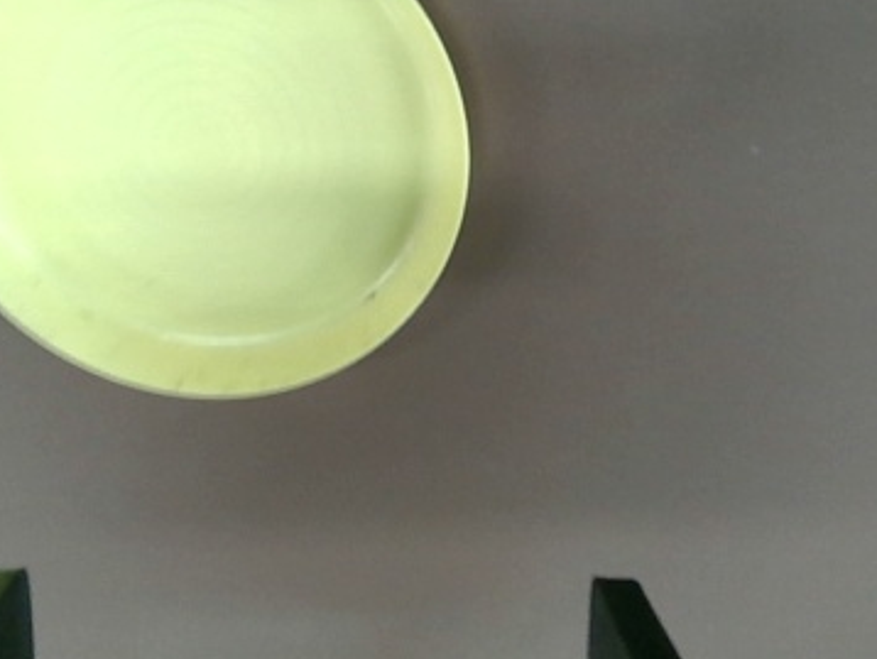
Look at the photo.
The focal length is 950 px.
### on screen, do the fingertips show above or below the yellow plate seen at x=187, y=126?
below

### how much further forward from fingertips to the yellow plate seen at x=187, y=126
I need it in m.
around 0.171 m

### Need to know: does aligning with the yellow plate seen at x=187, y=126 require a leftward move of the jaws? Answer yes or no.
yes

